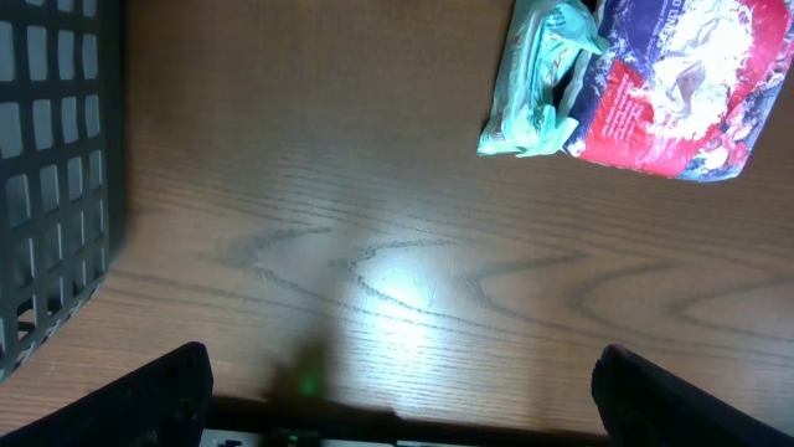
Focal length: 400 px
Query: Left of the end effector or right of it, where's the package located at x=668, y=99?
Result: right
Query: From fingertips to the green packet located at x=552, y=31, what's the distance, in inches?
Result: 9.3 in
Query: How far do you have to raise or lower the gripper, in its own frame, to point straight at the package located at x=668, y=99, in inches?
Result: 1.3 in up
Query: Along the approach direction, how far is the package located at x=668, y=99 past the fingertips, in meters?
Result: 0.190 m
